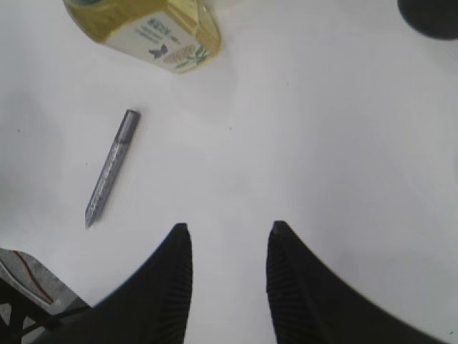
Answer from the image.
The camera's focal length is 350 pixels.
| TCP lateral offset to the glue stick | Left: 11.0 centimeters. |
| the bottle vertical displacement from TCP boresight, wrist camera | Up: 5.5 centimeters. |
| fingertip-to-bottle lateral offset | Left: 4.3 centimeters. |
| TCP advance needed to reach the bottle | 13.9 centimeters. |
